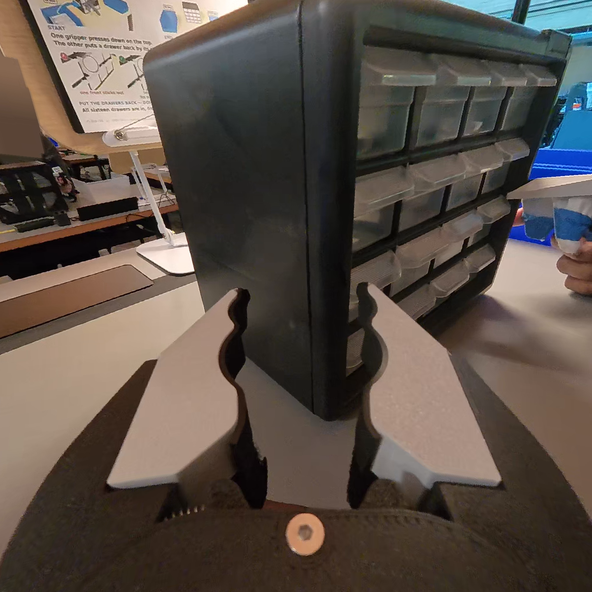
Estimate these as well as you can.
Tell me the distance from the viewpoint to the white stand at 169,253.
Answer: 49.7 cm
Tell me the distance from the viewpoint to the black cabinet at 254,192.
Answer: 16.5 cm
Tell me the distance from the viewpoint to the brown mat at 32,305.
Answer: 38.1 cm
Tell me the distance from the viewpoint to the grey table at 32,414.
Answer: 23.2 cm
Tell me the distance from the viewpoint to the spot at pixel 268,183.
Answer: 15.4 cm
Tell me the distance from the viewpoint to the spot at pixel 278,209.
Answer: 15.5 cm
